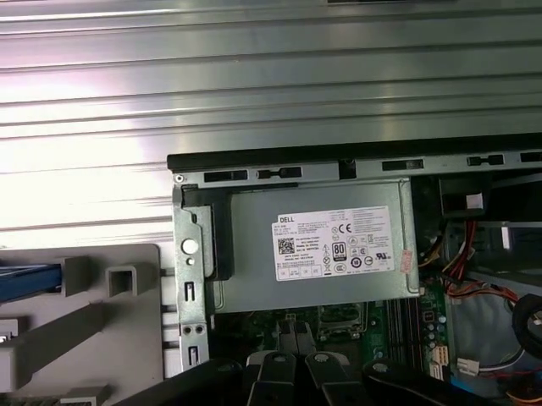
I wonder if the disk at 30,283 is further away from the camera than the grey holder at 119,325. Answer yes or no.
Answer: no
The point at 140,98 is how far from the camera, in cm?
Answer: 38 cm
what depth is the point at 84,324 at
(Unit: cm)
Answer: 32 cm
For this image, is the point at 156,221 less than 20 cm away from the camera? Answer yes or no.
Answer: no
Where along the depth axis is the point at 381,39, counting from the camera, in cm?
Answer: 39 cm
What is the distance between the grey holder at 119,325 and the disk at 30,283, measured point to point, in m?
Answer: 0.11 m
